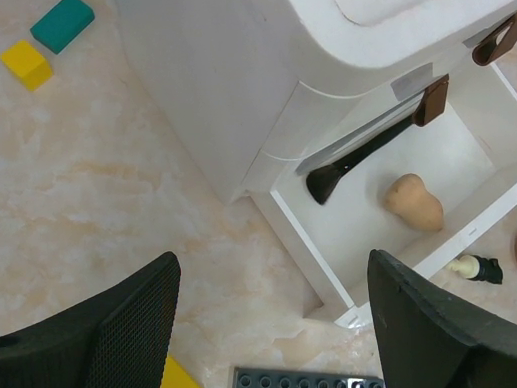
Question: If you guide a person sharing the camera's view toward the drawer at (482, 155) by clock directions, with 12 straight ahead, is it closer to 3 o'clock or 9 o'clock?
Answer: 3 o'clock

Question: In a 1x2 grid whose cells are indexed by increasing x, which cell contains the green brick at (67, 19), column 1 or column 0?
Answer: Column 0

